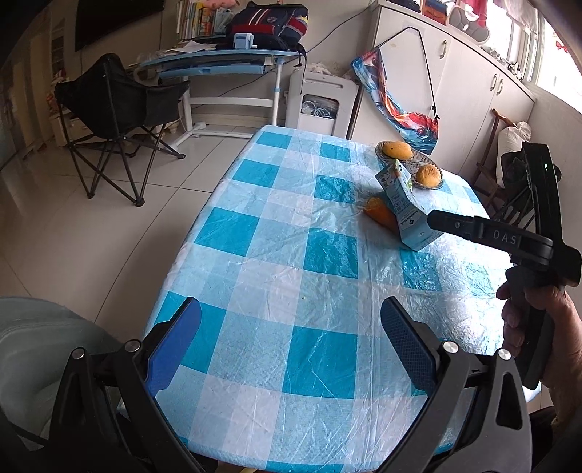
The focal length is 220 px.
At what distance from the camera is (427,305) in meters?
0.191

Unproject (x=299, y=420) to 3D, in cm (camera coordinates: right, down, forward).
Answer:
(0.7, 12.8, 11.7)

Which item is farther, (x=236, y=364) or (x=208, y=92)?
(x=208, y=92)

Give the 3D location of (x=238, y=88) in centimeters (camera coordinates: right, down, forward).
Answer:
(-32.5, -93.6, 117.8)

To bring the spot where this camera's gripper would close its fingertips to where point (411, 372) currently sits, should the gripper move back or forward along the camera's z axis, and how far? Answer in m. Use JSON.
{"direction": "back", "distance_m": 0.060}

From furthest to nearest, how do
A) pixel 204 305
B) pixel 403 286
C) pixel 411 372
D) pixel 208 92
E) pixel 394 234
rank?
pixel 208 92
pixel 394 234
pixel 403 286
pixel 204 305
pixel 411 372

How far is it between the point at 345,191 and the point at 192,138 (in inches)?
52.42

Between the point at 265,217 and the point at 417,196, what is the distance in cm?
25.2

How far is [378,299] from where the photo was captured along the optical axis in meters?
0.193

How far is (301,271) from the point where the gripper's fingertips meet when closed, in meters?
0.075

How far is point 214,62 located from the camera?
77.4 centimetres

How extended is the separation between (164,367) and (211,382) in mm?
80

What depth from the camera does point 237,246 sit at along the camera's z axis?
8.44 inches

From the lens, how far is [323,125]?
112.7cm

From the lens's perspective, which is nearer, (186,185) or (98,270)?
(98,270)

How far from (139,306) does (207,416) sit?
60.3cm

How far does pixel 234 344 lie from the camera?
0.496 ft

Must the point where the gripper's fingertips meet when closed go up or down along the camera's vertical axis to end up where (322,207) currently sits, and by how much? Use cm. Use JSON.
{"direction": "up", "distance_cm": 7.0}

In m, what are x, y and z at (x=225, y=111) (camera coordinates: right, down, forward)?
(-0.436, -0.848, 1.319)

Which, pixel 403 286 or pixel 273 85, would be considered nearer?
pixel 403 286

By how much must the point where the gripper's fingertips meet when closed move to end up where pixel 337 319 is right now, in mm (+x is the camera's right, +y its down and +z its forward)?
(41, 35, 46)

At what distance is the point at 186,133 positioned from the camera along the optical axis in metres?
1.243

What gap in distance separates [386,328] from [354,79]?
48.08 inches

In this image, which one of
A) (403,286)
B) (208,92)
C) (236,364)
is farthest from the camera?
(208,92)

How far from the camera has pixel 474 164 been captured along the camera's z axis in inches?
41.13

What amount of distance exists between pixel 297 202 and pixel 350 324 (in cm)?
15.7

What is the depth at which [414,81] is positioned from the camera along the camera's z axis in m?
0.815
